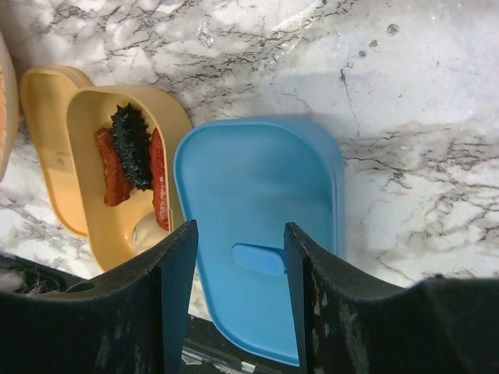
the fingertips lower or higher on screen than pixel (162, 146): lower
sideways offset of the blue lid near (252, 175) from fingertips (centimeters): right 0.6
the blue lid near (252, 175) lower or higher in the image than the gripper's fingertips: higher
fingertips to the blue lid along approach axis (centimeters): 4.4
